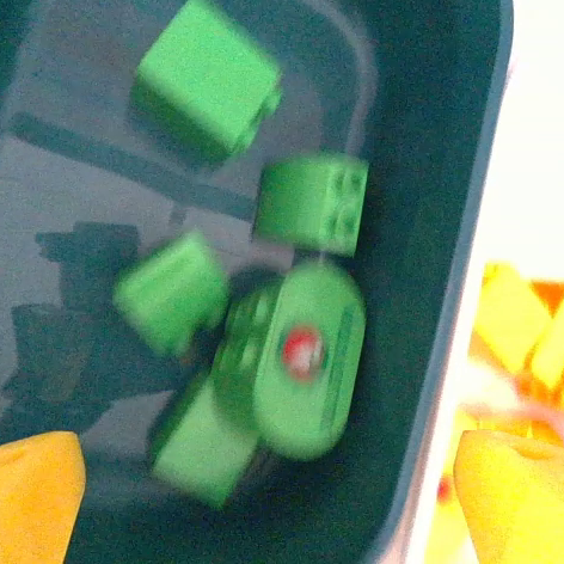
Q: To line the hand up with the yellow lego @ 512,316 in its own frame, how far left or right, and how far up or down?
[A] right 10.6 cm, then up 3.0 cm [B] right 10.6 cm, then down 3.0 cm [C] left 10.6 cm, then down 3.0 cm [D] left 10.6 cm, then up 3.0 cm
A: B
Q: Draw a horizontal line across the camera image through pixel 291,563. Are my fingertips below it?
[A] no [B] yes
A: A
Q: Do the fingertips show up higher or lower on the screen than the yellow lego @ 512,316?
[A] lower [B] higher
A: A
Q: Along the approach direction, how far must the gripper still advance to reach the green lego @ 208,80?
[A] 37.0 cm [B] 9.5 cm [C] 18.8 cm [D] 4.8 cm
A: B
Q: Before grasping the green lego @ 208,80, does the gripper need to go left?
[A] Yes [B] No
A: A
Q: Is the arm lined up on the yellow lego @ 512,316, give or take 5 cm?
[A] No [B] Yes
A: A
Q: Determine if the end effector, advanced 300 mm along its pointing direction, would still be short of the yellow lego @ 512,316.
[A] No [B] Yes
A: A
